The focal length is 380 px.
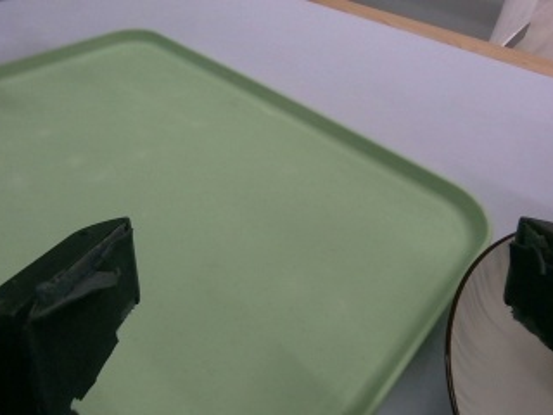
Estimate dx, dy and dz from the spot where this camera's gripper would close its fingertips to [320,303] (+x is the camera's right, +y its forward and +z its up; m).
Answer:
(0.009, 0.066, -0.039)

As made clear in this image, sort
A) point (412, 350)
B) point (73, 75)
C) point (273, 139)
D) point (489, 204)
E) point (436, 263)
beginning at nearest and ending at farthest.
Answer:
point (412, 350) < point (436, 263) < point (489, 204) < point (273, 139) < point (73, 75)

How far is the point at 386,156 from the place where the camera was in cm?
24.6

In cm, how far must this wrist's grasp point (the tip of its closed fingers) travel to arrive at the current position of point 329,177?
13.3

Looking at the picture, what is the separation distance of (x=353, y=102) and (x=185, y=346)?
0.23 meters

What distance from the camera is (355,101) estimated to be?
31.1 cm

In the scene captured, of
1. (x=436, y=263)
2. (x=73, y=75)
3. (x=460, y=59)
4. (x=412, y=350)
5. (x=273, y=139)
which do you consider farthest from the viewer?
(x=460, y=59)

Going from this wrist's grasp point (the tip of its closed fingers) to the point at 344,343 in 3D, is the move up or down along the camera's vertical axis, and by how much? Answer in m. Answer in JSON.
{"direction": "down", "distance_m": 0.053}

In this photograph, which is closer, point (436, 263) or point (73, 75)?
point (436, 263)

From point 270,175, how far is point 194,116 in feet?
0.29

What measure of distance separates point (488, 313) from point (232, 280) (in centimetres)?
11.6

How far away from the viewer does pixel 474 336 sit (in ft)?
0.49

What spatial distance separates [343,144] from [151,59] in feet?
0.68

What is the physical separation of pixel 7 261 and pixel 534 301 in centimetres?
22.4

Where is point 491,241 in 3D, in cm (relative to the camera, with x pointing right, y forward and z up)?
(11.5, 19.6, -1.8)

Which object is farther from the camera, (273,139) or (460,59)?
(460,59)

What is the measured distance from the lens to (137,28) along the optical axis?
1.237 feet

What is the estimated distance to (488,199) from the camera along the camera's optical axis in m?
0.23

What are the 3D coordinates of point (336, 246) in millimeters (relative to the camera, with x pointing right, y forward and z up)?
(32, 202, -21)

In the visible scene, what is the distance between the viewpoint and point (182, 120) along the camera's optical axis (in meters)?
0.28

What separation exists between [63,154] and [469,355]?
0.26 metres

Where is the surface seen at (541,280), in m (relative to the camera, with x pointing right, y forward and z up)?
(0.056, 0.077, -0.015)

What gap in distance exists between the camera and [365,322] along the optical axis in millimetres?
171

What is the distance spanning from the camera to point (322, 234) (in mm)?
208

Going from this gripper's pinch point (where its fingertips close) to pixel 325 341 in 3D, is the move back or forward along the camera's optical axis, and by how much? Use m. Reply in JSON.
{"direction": "forward", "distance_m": 0.053}

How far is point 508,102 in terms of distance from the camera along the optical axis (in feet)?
1.03

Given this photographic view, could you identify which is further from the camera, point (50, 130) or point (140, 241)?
point (50, 130)
